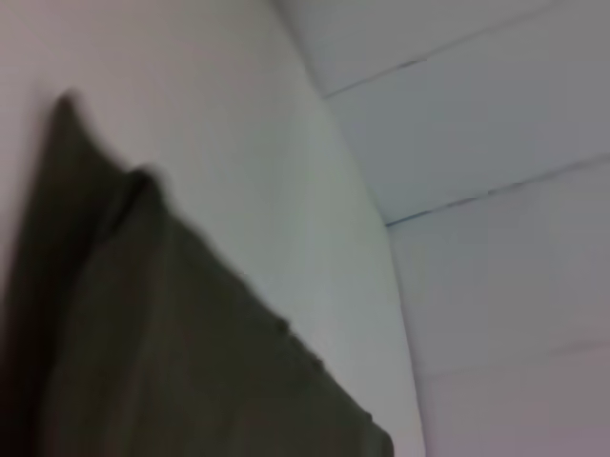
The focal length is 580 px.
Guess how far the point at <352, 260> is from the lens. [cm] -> 85.1 cm
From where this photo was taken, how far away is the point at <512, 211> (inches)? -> 46.6 in
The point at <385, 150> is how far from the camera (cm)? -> 113.4 cm
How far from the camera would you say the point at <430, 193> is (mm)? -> 1224 mm
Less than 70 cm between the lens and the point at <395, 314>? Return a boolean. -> false
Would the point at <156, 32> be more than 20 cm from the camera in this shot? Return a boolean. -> true
